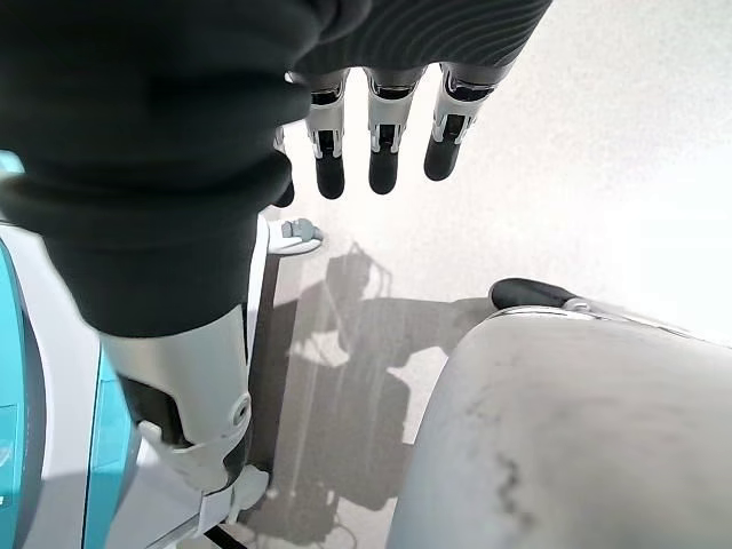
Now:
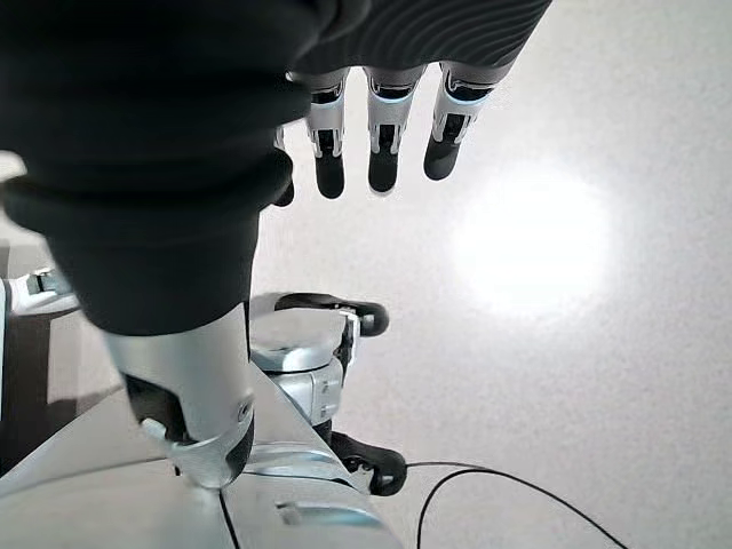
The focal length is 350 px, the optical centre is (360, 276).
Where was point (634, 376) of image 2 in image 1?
out of view
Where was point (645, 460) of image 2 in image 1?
out of view
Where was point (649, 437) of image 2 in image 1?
out of view
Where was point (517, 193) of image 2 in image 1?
out of view
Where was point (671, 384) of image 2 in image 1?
out of view
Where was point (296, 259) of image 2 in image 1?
[518, 240]
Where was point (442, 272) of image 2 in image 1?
[710, 291]
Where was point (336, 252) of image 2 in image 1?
[570, 241]
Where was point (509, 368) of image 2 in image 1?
out of view
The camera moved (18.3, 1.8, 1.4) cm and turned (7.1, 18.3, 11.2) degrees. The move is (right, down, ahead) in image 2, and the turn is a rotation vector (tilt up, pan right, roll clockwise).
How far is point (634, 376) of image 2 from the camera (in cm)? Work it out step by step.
In image 1: out of view, so can't triangulate
Depth by eye ~ 57.2 cm
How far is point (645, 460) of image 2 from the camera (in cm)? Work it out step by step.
In image 1: out of view, so can't triangulate
Depth by eye ~ 56.1 cm
